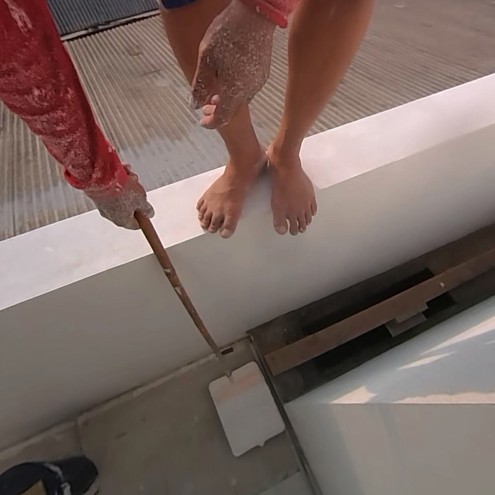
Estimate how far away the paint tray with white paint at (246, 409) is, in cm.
157.1
